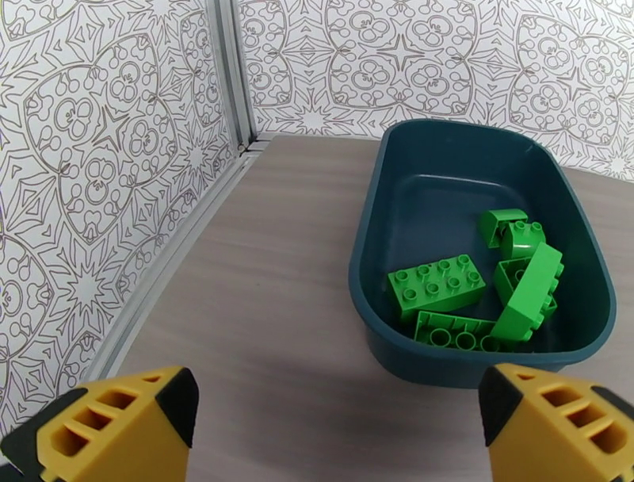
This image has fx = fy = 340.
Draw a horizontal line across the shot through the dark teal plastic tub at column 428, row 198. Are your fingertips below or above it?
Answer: below
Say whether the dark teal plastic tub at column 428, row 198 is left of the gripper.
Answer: no
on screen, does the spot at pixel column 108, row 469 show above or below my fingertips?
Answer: below
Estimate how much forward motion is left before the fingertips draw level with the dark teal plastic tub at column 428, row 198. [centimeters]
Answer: 23.0 centimeters
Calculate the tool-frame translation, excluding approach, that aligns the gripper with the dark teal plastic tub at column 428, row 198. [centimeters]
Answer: right: 9.4 centimeters / down: 2.8 centimeters
